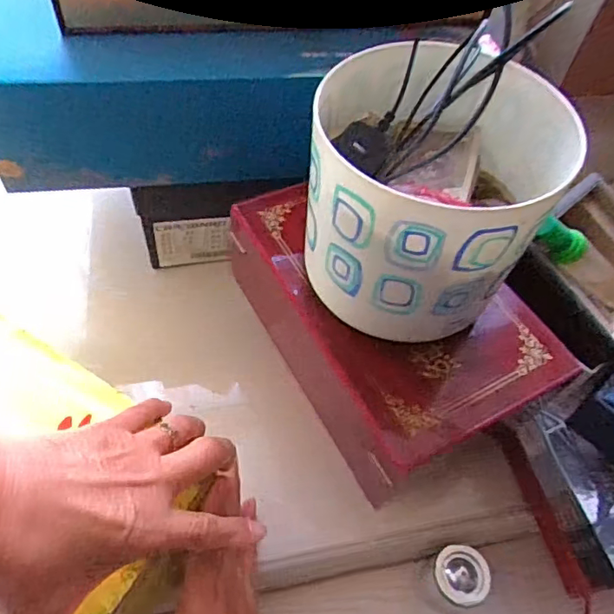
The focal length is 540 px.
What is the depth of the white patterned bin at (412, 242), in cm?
32.0
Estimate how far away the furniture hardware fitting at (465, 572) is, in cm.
40.3
